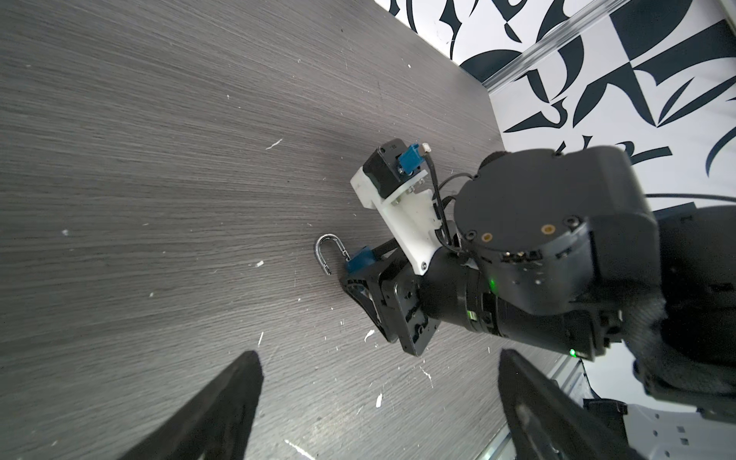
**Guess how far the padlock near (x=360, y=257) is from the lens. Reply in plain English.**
The depth is 0.279m.

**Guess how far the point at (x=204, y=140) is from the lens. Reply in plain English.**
The depth is 0.223m.

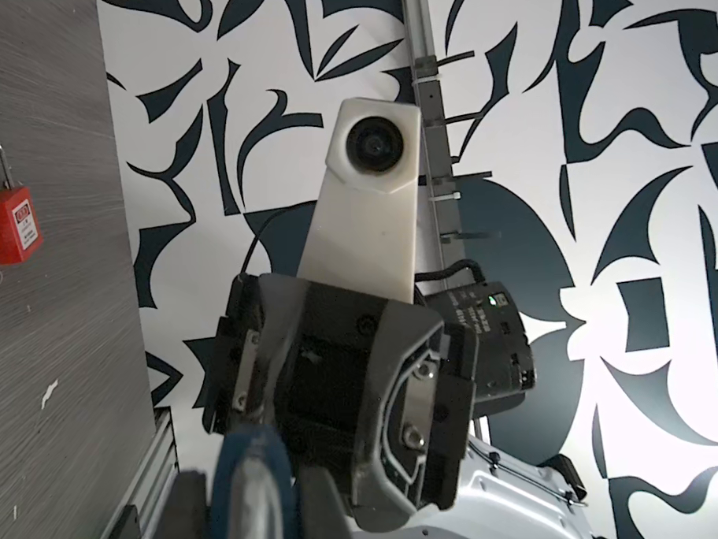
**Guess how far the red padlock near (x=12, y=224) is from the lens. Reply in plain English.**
The depth is 0.342m.

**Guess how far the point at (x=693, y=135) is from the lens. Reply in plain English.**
The depth is 0.840m.

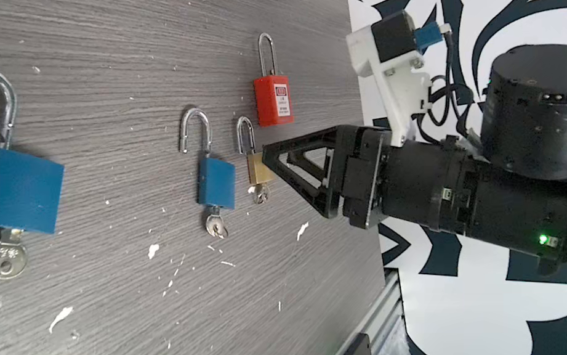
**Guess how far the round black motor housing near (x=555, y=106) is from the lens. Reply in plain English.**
The depth is 0.244m.

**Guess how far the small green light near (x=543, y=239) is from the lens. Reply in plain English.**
The depth is 0.292m.

